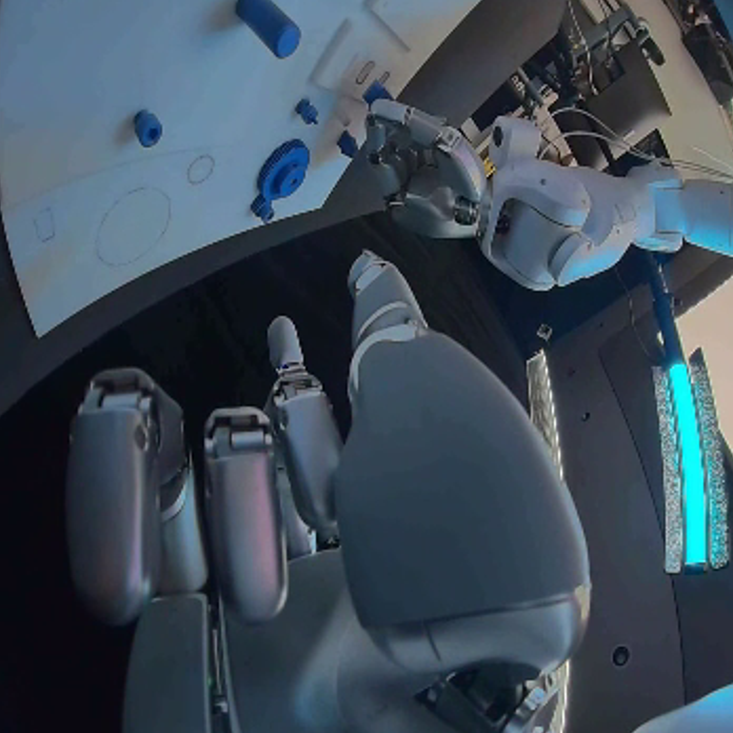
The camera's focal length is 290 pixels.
The actual distance between the point at (601, 531) and the point at (222, 137) is close to 1.79 metres.
The distance of the point at (485, 342) from the point at (567, 399) is about 0.75 metres.
From where the picture was taken, the point at (205, 184) is about 0.19 metres away.
The point at (601, 531) lies at roughly 1.07 metres from the camera.
